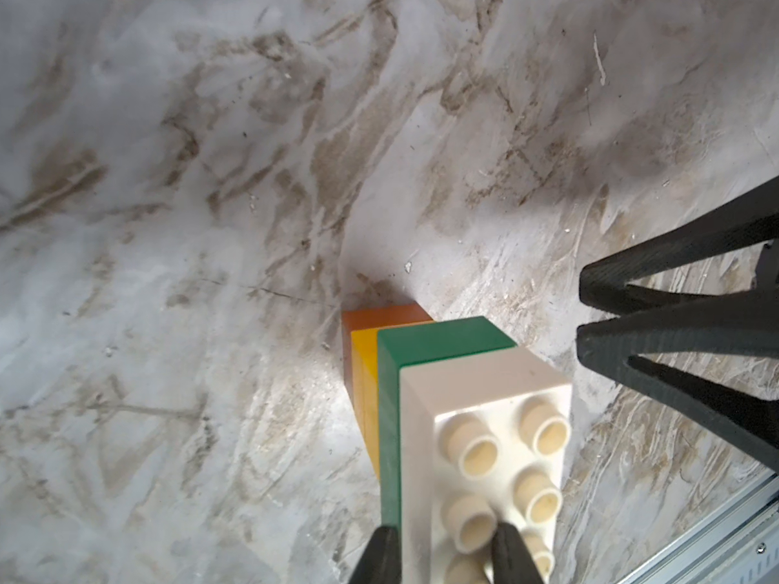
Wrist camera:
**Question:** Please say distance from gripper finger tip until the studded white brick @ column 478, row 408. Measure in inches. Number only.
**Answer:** 1.3

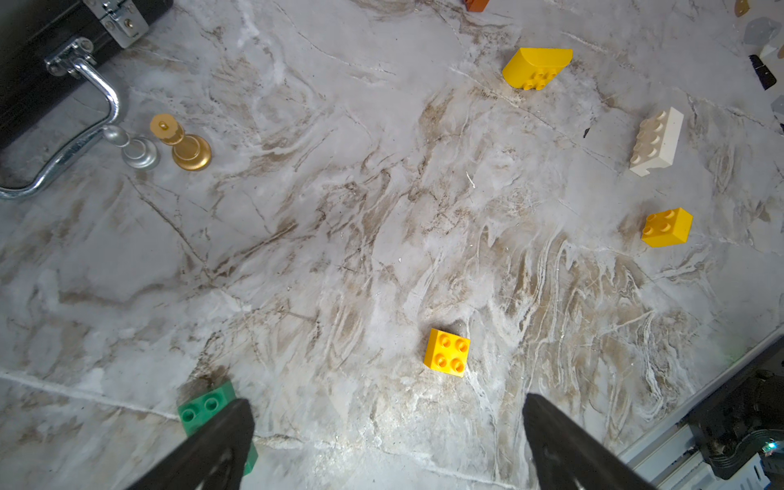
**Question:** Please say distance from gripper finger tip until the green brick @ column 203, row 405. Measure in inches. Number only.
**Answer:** 7.1

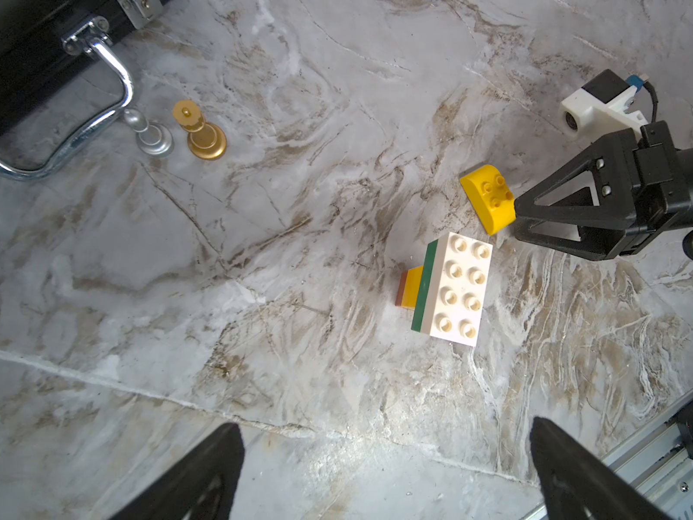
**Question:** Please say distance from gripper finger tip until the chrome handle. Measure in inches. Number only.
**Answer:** 11.9

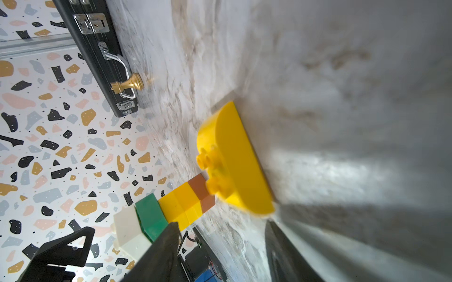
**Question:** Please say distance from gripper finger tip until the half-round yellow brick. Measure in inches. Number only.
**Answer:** 1.7

